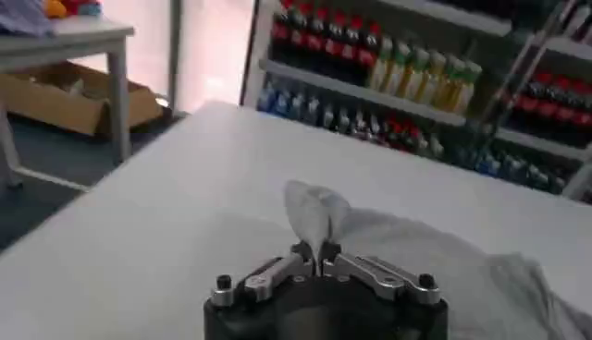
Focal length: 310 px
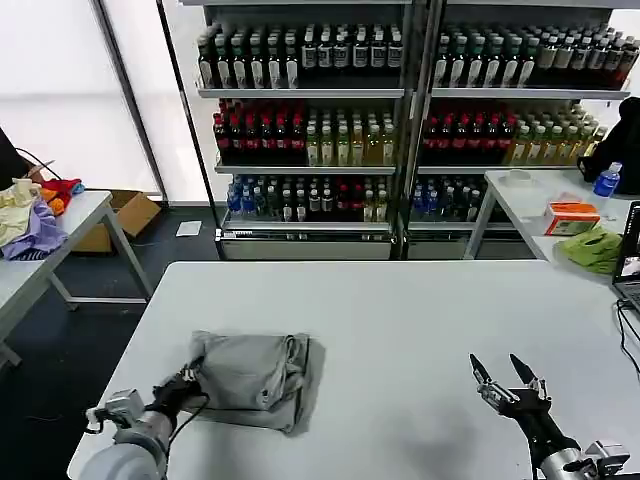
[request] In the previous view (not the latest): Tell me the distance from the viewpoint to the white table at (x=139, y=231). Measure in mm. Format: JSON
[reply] {"estimate_mm": 262}
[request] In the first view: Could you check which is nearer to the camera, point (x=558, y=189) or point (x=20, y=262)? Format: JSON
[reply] {"estimate": "point (x=20, y=262)"}
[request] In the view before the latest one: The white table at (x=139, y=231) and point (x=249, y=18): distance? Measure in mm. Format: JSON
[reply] {"estimate_mm": 1793}
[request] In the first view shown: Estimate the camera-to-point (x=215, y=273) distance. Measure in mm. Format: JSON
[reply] {"estimate_mm": 245}
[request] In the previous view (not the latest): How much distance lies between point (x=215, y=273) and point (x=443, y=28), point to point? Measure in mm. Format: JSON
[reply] {"estimate_mm": 1574}
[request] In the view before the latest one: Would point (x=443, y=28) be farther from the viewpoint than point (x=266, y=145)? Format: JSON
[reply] {"estimate": true}
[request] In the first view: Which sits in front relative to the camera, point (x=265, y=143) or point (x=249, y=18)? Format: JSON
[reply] {"estimate": "point (x=265, y=143)"}
